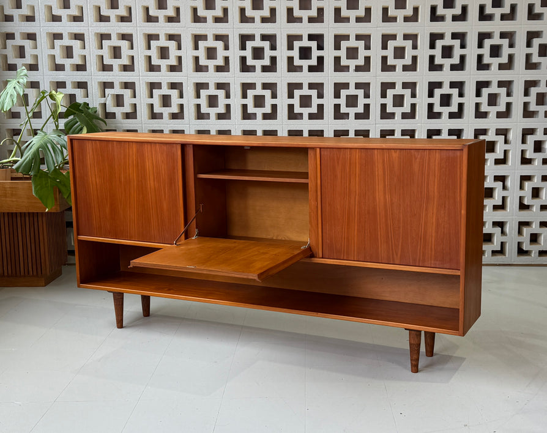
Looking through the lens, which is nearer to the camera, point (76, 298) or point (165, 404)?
point (165, 404)

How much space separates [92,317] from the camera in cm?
413

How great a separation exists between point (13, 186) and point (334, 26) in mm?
2767

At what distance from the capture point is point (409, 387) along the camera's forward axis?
3.08 meters

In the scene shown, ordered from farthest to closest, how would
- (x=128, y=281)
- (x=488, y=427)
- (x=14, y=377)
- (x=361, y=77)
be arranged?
(x=361, y=77) > (x=128, y=281) > (x=14, y=377) > (x=488, y=427)

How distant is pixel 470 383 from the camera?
3115 millimetres

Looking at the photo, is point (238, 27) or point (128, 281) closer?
point (128, 281)

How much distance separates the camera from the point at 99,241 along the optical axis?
395 cm

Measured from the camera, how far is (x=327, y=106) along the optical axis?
16.5ft

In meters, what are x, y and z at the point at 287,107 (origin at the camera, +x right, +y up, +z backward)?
(0.11, 0.90, -5.05)

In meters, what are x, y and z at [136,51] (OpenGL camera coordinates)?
(-1.13, 1.37, -5.09)

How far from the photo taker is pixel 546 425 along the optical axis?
2691 millimetres

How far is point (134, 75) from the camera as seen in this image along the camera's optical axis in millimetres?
5129

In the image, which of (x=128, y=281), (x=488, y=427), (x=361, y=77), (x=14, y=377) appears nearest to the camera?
(x=488, y=427)

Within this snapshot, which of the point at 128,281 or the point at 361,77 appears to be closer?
the point at 128,281

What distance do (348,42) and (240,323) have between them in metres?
2.43

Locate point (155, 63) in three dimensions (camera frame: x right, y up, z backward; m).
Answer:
(-0.98, 1.26, -5.08)

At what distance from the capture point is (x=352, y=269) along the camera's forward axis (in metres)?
3.58

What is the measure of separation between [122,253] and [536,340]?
2.71 m

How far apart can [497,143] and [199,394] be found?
3275 mm

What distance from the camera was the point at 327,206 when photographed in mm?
3188

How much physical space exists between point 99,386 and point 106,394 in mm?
109

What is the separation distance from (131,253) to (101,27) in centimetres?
206
